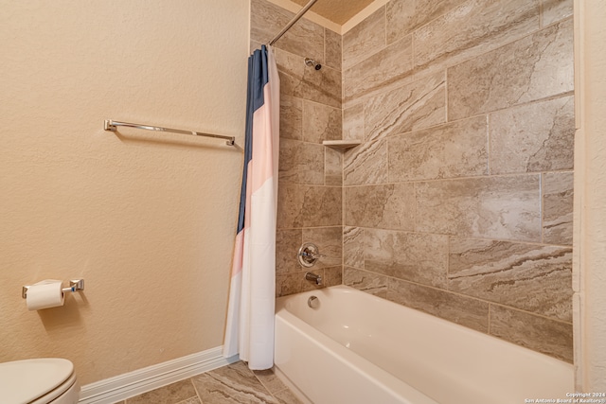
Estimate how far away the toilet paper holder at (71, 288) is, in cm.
111.9
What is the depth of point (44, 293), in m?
1.021
